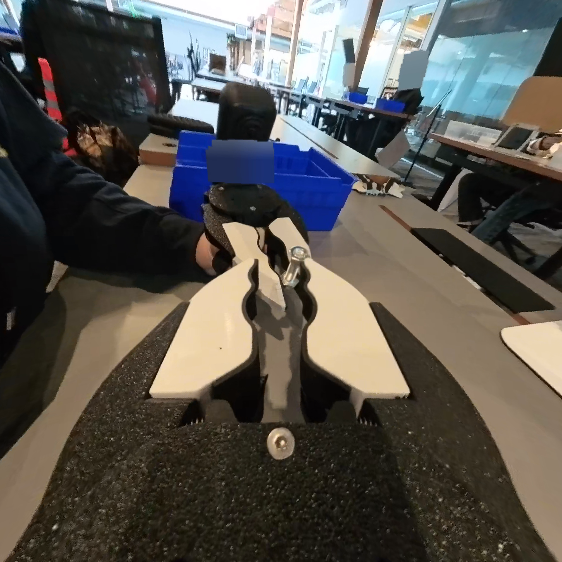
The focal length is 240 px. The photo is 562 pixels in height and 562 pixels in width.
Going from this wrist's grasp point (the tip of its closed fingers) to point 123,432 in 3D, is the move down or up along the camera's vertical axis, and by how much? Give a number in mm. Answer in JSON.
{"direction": "down", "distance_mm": 45}

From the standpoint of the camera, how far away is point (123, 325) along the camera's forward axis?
23.3cm

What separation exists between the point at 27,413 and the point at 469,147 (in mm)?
2224

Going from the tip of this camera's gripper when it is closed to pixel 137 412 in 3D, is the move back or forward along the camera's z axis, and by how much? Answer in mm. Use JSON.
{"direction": "back", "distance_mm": 85}

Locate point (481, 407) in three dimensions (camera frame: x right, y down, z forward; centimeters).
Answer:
(19.3, 12.2, 22.7)

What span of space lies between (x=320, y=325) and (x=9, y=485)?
0.213 metres

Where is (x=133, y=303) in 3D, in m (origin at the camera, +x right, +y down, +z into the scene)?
(-0.160, 0.024, 0.255)

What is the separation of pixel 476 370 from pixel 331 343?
281mm

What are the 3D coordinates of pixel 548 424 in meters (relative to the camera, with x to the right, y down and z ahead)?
(0.254, 0.136, 0.223)

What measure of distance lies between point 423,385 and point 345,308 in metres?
0.034

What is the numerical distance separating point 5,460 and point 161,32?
1.587 m

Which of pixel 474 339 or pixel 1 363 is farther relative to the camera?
pixel 474 339

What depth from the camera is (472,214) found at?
6.668ft

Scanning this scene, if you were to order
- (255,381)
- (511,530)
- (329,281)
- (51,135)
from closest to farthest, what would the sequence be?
(511,530) → (255,381) → (329,281) → (51,135)

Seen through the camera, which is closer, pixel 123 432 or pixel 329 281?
pixel 123 432

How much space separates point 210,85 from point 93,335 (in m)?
3.012

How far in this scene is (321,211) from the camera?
416mm

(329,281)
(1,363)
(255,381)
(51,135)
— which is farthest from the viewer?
(51,135)

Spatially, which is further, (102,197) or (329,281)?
(102,197)

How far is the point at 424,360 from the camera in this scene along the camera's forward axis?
0.070 m

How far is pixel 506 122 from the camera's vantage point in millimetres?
1510

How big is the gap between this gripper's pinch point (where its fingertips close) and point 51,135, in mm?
321

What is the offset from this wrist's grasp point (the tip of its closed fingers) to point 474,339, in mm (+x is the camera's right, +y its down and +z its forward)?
(242, 84, 152)

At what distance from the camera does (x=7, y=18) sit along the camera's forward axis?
2.913 metres

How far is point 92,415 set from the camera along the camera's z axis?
0.057 m

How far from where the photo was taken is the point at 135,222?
0.269 meters

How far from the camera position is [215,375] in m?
0.066
